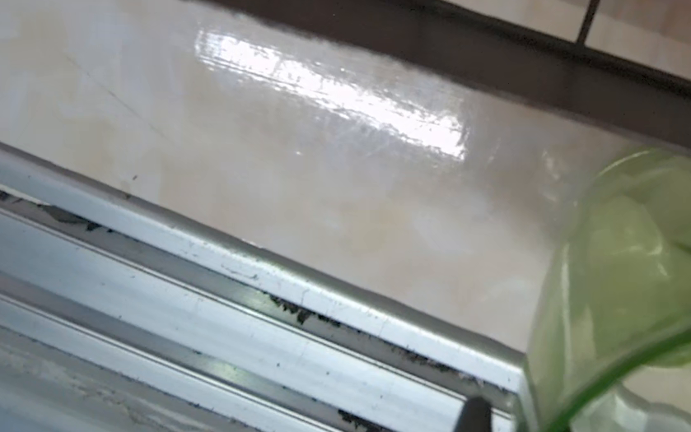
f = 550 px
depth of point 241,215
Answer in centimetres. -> The depth is 19.0 centimetres.
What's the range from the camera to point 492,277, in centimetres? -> Maybe 17.0 centimetres.
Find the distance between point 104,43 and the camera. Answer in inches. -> Somewhere near 7.1 inches.
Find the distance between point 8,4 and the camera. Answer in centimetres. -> It's 18.6 centimetres away.
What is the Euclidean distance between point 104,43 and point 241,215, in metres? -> That's roughly 0.061 metres.
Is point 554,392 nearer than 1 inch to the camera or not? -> no
